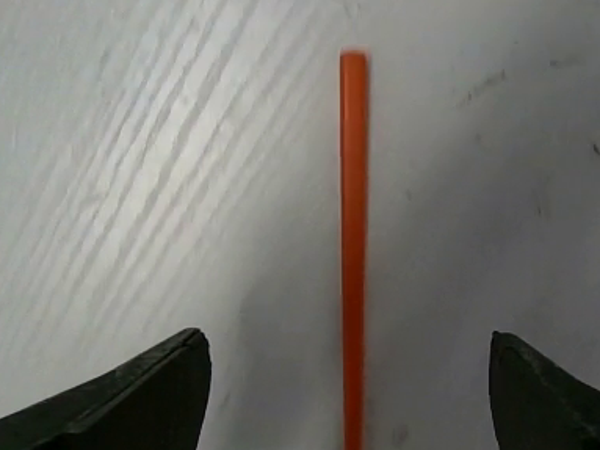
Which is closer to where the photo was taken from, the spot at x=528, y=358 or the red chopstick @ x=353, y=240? spot at x=528, y=358
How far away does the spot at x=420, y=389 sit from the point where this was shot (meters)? 0.172
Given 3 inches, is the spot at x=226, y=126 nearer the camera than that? No.
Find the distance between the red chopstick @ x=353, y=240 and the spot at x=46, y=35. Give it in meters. 0.094
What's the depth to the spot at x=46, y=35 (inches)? 6.6
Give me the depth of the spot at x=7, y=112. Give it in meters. 0.170
